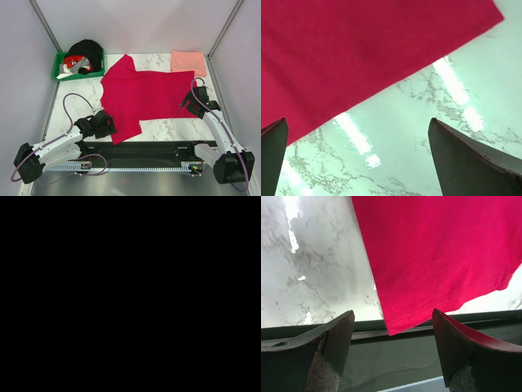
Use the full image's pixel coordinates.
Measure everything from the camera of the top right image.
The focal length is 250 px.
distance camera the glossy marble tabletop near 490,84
Roughly 9.4 in
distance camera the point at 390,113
Roughly 9.8 in
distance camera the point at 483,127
Roughly 9.9 in
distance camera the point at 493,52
Roughly 9.0 in
